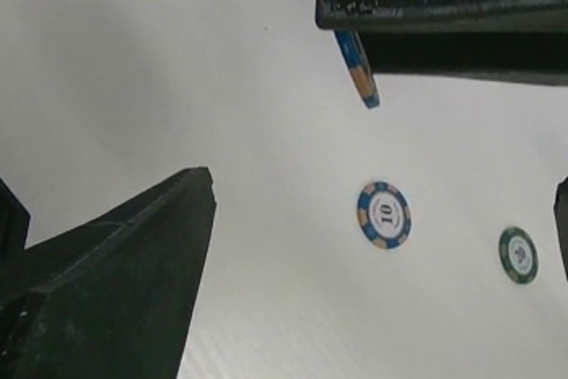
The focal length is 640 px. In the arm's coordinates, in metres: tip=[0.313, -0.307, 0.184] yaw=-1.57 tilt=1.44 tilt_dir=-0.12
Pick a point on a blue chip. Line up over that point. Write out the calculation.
Blue chip: at (384, 213)
Going straight down, the gripper lands at: (120, 309)
Offset right in the picture ≈ 0.142 m
Offset up in the picture ≈ 0.077 m
Picture right, in the arm's axes = (cos(yaw), sin(yaw)) = (cos(-1.57), sin(-1.57)) = (0.001, -1.000)
Picture up, in the arm's axes = (-sin(yaw), cos(yaw)) = (1.000, 0.001)
Move = offset right × picture right + offset up × picture up = 0.142 × (0.001, -1.000) + 0.077 × (1.000, 0.001) = (0.077, -0.142) m
Goal = tip + move = (0.313, -0.307) + (0.077, -0.142) = (0.390, -0.449) m
Length of the move = √(0.077² + (-0.142)²) = 0.162 m
Lined up before moving (within 0.02 m)? 0.162 ≥ 0.02, so no
